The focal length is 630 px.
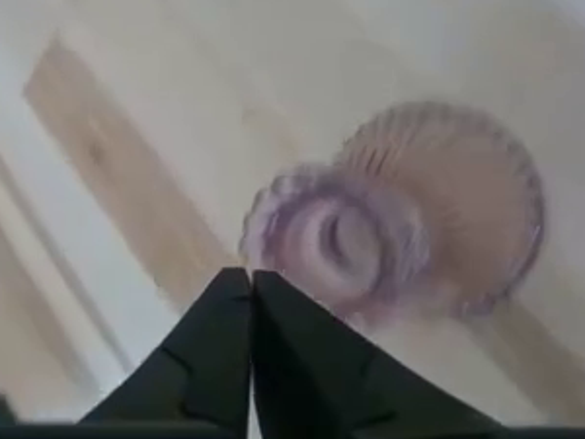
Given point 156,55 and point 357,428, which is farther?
point 156,55

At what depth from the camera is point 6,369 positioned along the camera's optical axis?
320 millimetres

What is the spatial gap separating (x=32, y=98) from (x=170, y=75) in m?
0.08

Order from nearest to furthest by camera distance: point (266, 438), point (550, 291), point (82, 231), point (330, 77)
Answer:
point (266, 438)
point (550, 291)
point (330, 77)
point (82, 231)

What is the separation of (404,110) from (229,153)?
0.07 metres

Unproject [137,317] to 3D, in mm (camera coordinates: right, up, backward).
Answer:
(-69, -43, -276)

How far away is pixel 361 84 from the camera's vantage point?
0.724ft

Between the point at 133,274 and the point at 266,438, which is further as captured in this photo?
the point at 133,274

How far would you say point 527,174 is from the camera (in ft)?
0.67

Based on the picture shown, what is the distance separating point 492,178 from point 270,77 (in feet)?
0.28

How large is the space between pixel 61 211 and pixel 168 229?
6.3 centimetres

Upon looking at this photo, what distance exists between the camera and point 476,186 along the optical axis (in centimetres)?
20.9

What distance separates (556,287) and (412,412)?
15.3cm

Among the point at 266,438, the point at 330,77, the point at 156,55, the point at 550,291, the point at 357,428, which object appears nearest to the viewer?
the point at 357,428

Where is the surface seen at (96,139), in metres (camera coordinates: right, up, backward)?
(-0.088, 0.036, -0.275)

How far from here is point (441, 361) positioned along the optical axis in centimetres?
22.1

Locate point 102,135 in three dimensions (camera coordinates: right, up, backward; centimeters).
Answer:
(-8.5, 3.7, -27.3)

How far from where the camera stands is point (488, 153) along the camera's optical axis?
0.677ft

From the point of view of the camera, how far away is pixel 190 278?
261 mm

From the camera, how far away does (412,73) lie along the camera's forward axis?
0.21 meters

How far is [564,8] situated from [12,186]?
0.812 ft

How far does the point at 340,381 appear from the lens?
70mm

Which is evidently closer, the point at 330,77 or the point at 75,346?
the point at 330,77
